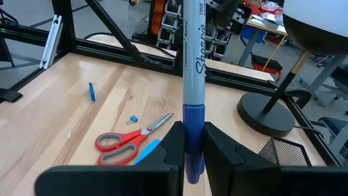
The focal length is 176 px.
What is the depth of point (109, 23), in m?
0.488
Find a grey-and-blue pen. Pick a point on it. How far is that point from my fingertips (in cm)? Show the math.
Where the fingertips would meet: pixel (191, 128), depth ≈ 10.9 cm
Grey-and-blue pen: pixel (194, 54), depth ≈ 9.0 cm
Ahead = object depth − fingertip depth = 9.0 − 10.9 = -1.9 cm
Right of the fingertips ≈ -0.1 cm
Down from the fingertips ≈ -4.1 cm
Total distance = √(ahead² + right² + down²) = √((-1.9)² + (-0.1)² + (-4.1)²) = 4.5 cm
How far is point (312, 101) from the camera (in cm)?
236.0
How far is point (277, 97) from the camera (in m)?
0.451
